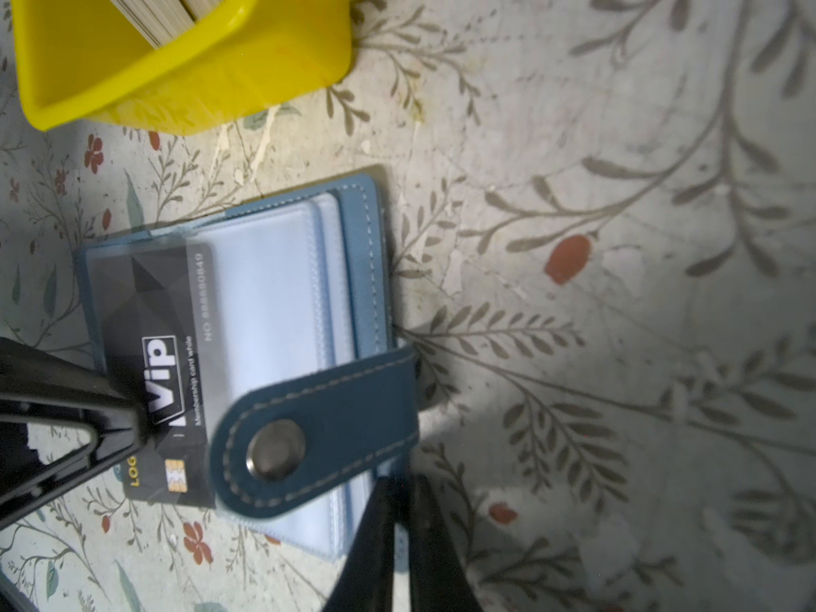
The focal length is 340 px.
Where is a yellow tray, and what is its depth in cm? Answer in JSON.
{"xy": [185, 80], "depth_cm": 7.9}
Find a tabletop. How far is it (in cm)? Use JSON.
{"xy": [618, 276], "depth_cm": 7.3}
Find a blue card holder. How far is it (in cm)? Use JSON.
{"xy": [360, 255], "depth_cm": 9.1}
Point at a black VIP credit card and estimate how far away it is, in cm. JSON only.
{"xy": [157, 371], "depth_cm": 11.8}
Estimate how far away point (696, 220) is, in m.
0.07
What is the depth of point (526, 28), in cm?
7.7
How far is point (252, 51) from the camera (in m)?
0.07
